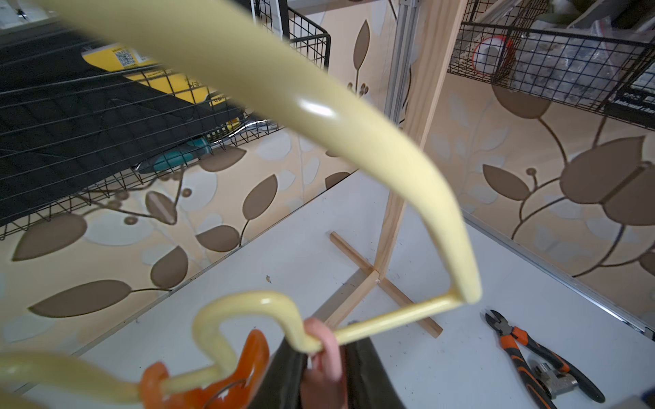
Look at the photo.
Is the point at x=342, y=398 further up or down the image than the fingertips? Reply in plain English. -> The point at x=342, y=398 is further down in the image.
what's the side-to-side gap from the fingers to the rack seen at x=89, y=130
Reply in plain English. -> Best guess: 0.164 m to the left.
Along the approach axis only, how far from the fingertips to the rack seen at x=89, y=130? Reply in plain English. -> Approximately 0.100 m.
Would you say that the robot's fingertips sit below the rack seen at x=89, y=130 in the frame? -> Yes.
